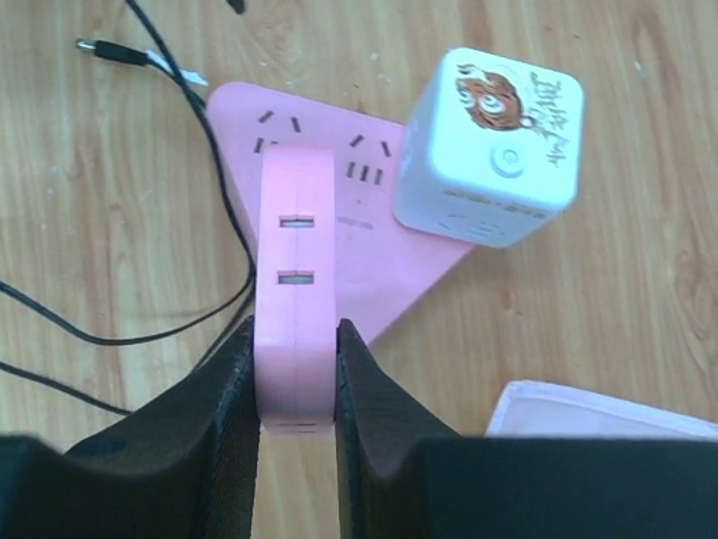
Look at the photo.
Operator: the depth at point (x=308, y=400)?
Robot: about 0.123 meters
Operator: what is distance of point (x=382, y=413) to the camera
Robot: about 0.088 meters
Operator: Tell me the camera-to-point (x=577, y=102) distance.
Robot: about 0.233 meters
